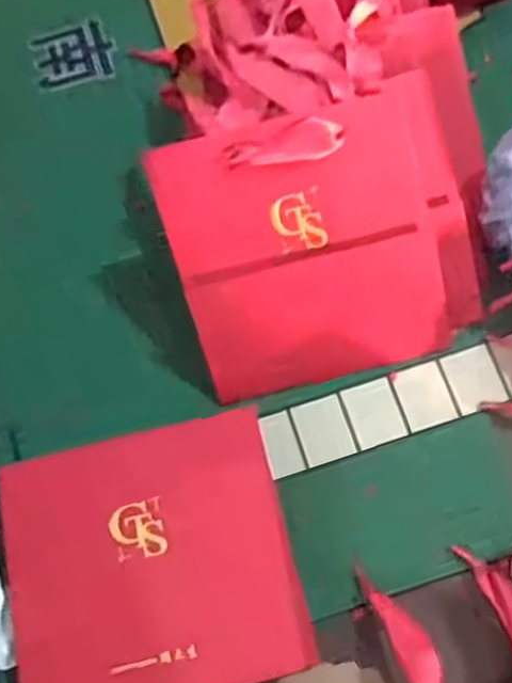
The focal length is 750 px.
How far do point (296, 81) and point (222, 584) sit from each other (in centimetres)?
27.1

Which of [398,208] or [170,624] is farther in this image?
[398,208]

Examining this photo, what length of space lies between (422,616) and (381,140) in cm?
25.5

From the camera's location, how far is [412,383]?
0.43m

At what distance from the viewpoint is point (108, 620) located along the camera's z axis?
0.37 meters

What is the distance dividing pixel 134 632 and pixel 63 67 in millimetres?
404

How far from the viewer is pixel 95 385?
561mm

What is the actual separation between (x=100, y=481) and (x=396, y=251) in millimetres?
199

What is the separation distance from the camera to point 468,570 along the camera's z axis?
374 millimetres

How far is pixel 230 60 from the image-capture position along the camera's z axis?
0.46 m

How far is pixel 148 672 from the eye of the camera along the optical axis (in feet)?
1.18

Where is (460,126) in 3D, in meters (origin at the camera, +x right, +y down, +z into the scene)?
(0.122, -0.123, 0.459)

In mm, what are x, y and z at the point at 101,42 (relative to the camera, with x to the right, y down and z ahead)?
(-103, -202, 596)

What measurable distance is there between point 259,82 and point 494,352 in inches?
7.79

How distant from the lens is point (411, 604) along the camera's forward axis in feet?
1.24

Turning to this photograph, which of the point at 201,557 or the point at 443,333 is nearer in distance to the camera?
the point at 201,557

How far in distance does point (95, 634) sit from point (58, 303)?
0.26m

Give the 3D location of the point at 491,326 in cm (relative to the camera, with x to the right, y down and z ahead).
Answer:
(13.9, -0.8, 43.4)

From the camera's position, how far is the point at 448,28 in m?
0.47

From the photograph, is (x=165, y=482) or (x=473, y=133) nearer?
(x=165, y=482)

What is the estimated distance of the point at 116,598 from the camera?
378mm
